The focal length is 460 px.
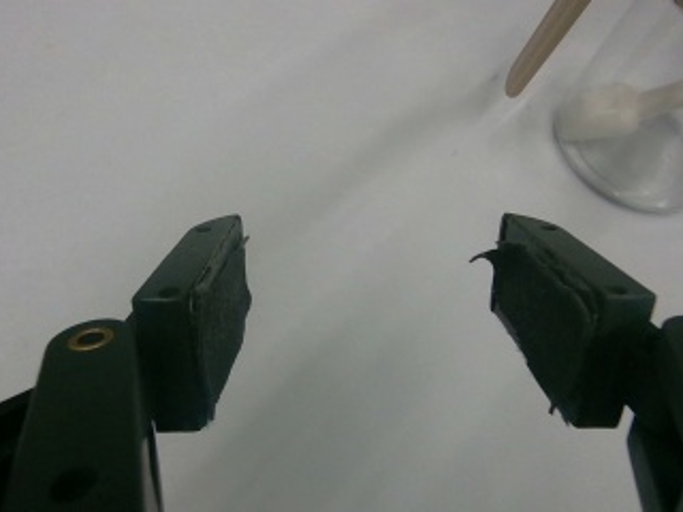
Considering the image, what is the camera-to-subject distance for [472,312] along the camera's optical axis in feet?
0.59

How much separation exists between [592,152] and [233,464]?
0.21 metres

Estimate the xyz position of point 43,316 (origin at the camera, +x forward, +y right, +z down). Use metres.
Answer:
(0.161, -0.104, 0.021)

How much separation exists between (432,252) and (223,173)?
9.3 cm

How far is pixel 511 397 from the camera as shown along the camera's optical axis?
169mm

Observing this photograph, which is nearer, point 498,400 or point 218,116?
point 498,400

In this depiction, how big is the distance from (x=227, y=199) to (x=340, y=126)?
0.06 m

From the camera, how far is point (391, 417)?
0.16 m

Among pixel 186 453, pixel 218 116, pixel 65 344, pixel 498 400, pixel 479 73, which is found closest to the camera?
pixel 65 344

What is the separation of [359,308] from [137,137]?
0.12 m

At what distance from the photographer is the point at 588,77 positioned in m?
0.23

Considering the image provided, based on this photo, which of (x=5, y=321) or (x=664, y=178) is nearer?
(x=5, y=321)

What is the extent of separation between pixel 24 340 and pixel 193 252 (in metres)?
0.11

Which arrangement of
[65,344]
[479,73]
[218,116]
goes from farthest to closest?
[479,73]
[218,116]
[65,344]

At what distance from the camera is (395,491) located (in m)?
0.15

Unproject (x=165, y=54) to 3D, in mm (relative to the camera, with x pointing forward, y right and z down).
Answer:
(217, -83, -95)

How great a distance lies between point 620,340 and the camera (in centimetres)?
7.3

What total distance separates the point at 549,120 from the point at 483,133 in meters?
0.04

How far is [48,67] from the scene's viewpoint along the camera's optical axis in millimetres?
206

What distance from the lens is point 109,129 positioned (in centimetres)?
19.6

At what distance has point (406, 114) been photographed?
0.22 meters

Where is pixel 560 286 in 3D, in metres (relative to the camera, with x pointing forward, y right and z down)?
(0.082, 0.039, 0.005)

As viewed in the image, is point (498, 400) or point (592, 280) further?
point (498, 400)
